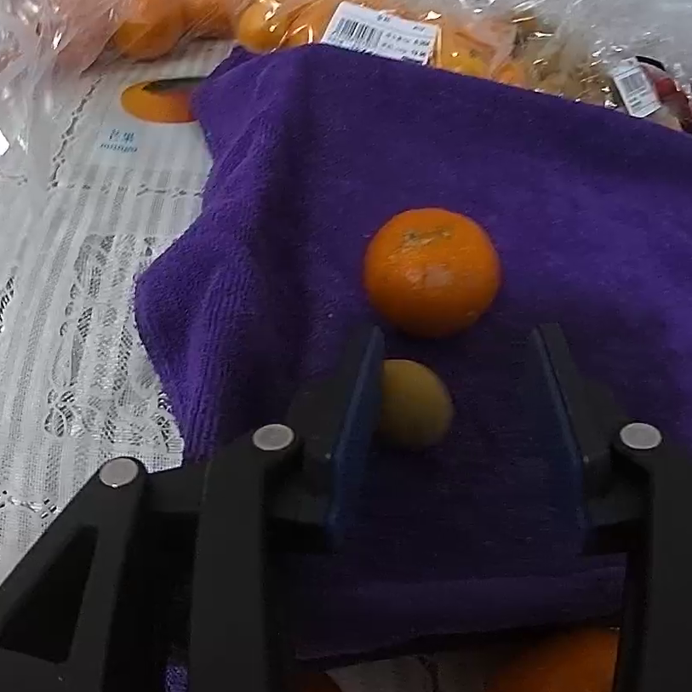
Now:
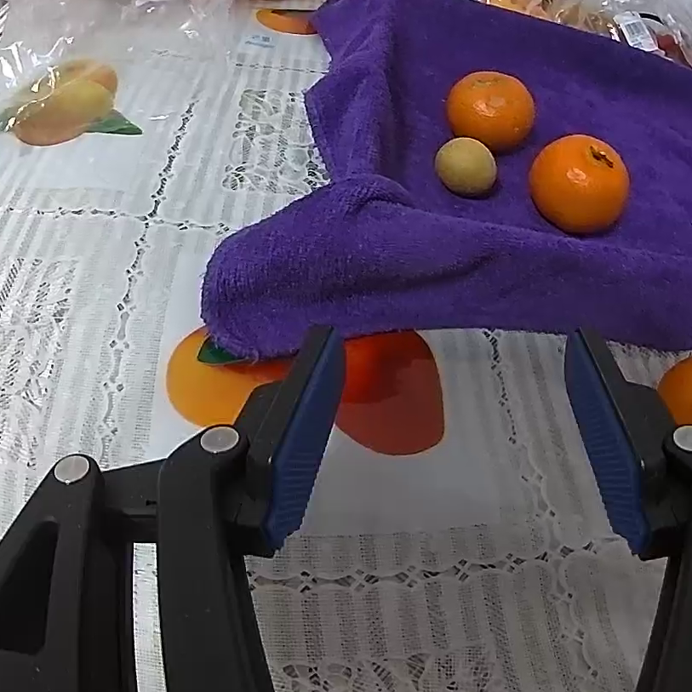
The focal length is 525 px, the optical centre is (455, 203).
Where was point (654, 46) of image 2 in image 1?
[655, 102]
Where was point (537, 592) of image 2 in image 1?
out of view
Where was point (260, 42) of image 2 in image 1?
[119, 144]
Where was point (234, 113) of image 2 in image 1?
[66, 285]
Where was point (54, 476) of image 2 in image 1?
on the gripper
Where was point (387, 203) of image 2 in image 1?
hidden
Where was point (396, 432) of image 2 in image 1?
out of view
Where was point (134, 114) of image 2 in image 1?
out of view
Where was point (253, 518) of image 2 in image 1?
on the gripper
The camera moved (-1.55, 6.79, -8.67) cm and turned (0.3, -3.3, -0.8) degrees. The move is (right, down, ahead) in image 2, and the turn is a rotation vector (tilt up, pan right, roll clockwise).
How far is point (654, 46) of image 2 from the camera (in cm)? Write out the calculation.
Same point in image 1: (655, 102)
Lens distortion: too large to triangulate
Depth ≈ 39.0 cm
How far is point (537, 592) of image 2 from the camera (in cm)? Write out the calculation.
Same point in image 1: out of view, so can't triangulate
Depth ≈ 11.3 cm
